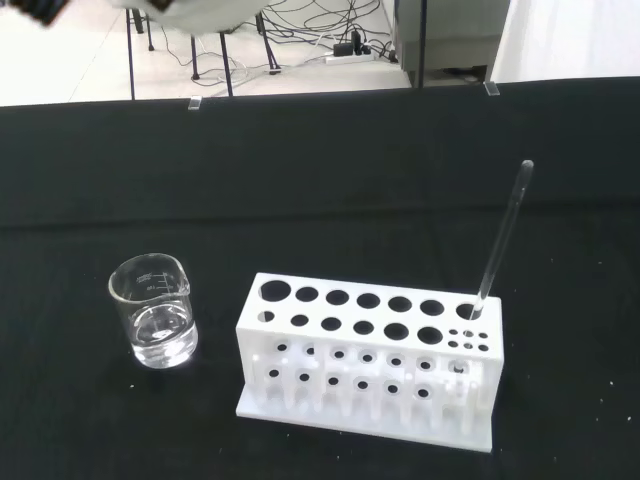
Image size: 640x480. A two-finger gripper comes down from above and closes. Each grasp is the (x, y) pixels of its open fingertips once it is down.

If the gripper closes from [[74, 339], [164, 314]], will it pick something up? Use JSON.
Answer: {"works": false, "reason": "finger_hits_object"}

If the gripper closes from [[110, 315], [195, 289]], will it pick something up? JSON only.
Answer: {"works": true}

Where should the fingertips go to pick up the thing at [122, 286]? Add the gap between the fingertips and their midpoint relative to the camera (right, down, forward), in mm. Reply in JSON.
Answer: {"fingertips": [[104, 311], [197, 283]], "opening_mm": 89, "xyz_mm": [-165, 54, 593]}

